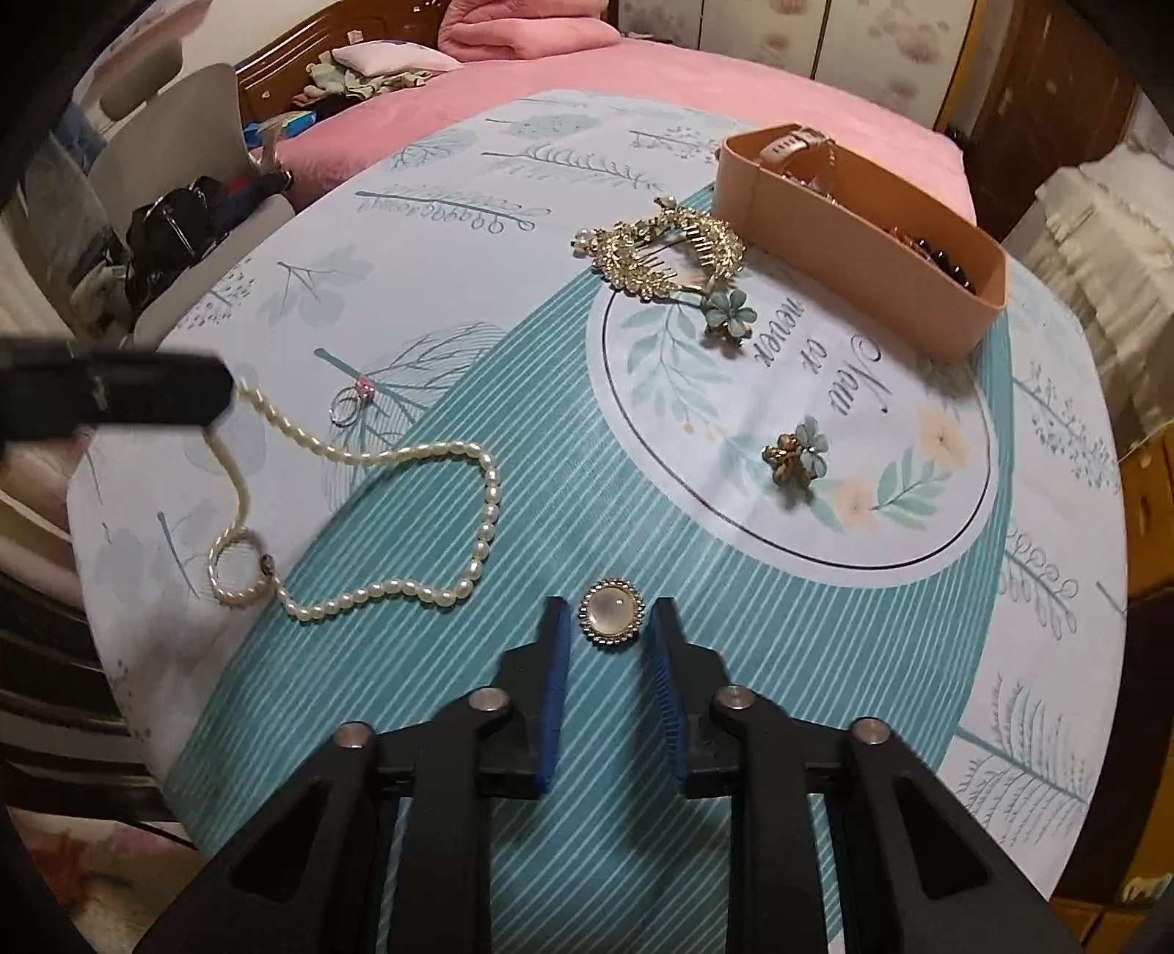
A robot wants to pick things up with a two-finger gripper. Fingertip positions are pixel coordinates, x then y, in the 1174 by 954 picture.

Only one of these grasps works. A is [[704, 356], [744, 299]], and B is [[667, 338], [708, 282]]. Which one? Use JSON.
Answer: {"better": "A", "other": "slips"}

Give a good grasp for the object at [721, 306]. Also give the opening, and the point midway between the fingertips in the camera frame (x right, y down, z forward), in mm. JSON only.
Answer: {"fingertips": [[680, 323], [773, 327]], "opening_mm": 42, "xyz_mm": [52, -76, 174]}

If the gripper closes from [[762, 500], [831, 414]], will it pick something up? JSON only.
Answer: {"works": true}

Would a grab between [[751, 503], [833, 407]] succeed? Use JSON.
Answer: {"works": true}

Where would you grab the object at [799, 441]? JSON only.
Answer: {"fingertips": [[780, 491], [820, 420]]}

